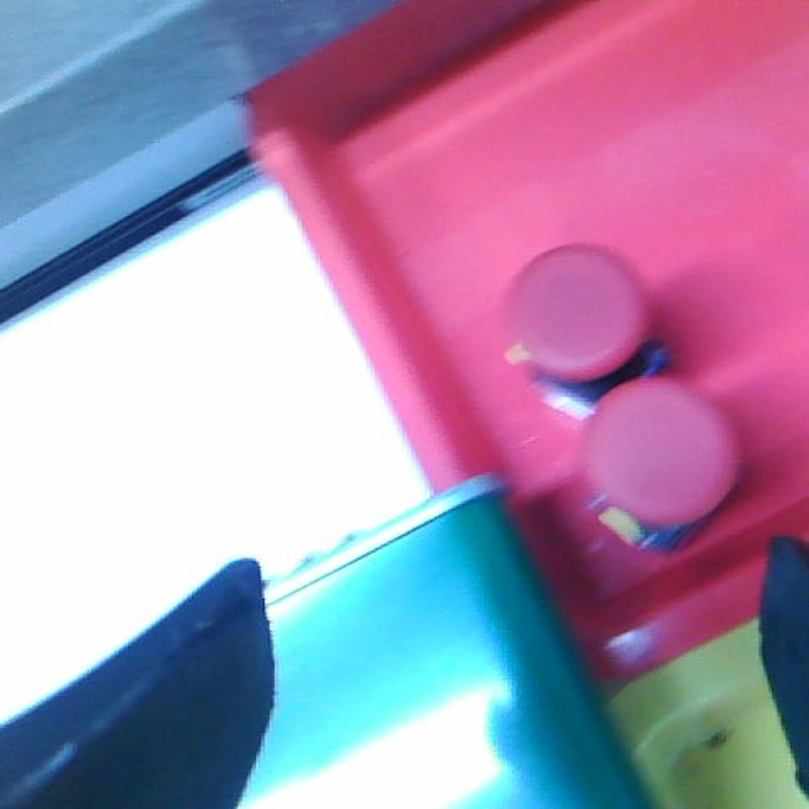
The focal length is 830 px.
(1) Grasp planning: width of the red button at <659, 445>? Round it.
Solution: 0.04 metres
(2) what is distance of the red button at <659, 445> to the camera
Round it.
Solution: 0.20 metres
